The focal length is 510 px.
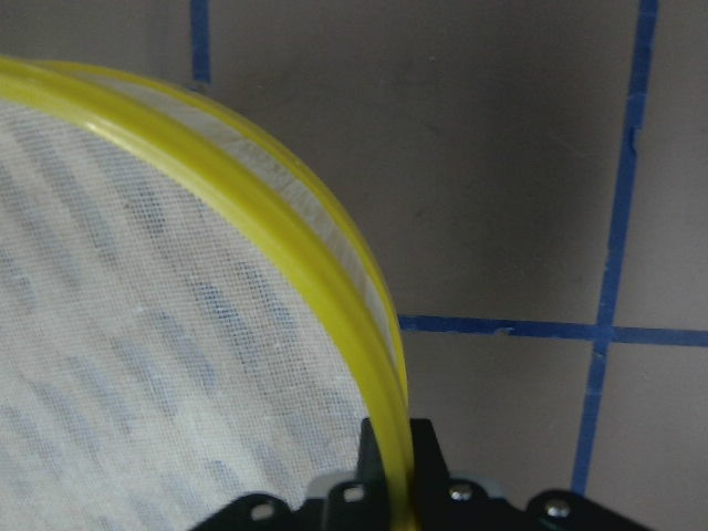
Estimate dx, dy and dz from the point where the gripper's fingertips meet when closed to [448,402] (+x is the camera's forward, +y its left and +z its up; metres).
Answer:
(0.162, -0.046, -0.028)

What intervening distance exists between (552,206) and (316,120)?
14.1cm

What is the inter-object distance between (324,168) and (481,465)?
213 millimetres

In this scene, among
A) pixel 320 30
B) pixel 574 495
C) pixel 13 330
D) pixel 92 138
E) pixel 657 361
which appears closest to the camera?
pixel 574 495

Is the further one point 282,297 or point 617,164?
point 617,164

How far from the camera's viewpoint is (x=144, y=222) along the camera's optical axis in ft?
0.477

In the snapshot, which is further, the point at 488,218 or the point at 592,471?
the point at 592,471

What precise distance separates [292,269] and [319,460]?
0.268 ft

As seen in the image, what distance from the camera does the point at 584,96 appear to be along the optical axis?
27.7cm

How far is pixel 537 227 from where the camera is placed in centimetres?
29.4

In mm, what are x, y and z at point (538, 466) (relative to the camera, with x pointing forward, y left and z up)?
(331, -117, -129)

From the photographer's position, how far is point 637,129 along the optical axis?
0.917ft

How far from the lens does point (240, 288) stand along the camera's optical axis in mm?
147

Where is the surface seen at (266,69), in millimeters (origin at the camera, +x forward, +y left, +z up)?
(282, 50, 108)

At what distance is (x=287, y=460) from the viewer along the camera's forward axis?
16.5cm

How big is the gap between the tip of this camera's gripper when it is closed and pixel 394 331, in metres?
0.041

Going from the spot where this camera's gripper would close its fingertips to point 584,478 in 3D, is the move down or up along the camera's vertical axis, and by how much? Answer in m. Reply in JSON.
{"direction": "down", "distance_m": 0.080}

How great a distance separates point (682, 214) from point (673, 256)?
0.080 feet

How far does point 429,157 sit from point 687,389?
21.3 cm

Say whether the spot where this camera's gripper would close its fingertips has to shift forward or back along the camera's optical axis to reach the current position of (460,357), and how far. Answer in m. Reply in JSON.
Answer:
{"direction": "forward", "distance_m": 0.155}

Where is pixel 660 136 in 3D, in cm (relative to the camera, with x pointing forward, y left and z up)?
(28.0, -16.6, 7.0)

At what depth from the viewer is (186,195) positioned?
5.48 inches

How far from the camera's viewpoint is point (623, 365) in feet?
1.022

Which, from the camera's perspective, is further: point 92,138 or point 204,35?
point 204,35

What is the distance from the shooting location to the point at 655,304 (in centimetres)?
30.2

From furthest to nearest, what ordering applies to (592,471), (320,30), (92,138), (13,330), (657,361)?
(592,471)
(657,361)
(320,30)
(13,330)
(92,138)

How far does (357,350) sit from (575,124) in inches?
8.87
